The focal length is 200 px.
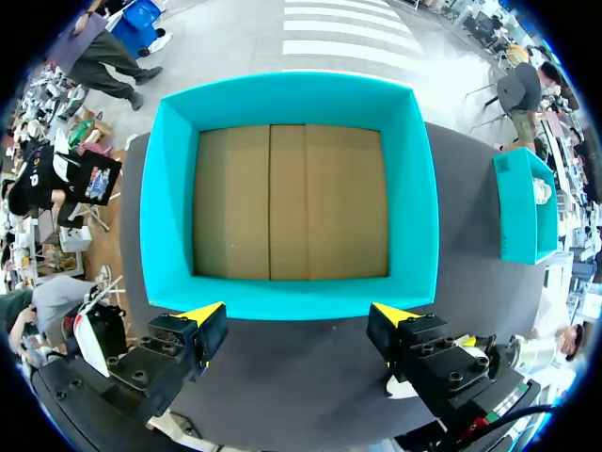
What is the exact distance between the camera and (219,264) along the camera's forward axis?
1.086 ft

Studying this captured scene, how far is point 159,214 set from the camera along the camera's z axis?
0.762ft

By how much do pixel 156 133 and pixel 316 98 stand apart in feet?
0.793

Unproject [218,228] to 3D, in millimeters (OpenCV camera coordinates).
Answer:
(-141, -4, 331)

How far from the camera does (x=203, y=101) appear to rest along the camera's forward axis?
0.233m

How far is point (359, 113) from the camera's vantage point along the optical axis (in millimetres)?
283

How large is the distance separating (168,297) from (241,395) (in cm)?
33.1

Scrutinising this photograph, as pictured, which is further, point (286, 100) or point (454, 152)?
point (454, 152)

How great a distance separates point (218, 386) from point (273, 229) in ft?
1.321

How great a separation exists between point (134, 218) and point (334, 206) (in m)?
0.428

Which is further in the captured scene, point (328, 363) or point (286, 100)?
point (328, 363)

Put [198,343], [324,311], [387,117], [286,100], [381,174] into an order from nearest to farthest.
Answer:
[198,343], [324,311], [286,100], [387,117], [381,174]

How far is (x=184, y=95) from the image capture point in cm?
20.7

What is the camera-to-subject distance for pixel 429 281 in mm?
207

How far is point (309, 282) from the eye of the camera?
0.314 meters

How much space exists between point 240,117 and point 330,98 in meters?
0.158

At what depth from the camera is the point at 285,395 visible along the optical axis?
0.340 meters

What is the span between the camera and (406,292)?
24.0cm

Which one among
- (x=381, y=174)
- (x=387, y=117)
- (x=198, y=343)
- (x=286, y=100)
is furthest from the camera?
(x=381, y=174)

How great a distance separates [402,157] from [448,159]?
0.659ft

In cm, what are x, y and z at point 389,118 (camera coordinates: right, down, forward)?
(15.8, -19.5, 28.0)

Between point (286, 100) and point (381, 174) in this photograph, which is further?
point (381, 174)

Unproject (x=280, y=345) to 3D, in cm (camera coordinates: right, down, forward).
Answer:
(-3.5, 22.1, 33.9)
